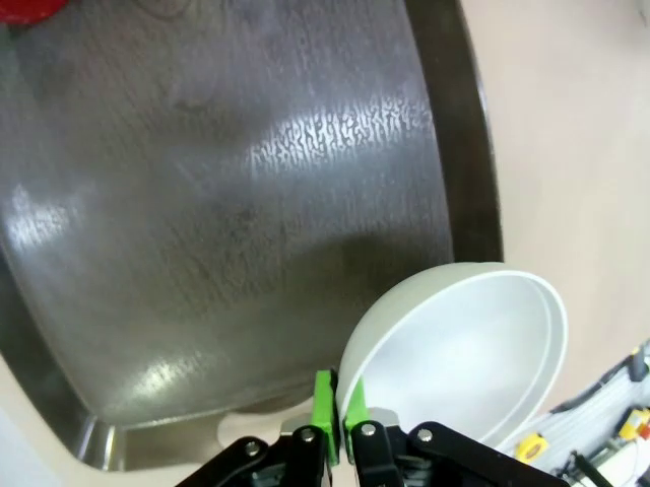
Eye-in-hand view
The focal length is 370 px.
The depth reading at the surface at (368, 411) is 0.107 m.
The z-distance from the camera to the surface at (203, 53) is 0.145 m.
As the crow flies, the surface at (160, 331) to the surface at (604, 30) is 0.359 m.
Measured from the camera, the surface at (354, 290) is 0.200 m away.
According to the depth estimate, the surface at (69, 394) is 0.180 m from the camera.
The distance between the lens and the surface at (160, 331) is 0.184 m.
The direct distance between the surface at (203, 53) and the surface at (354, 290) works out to 0.143 m.
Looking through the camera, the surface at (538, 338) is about 0.144 m away.
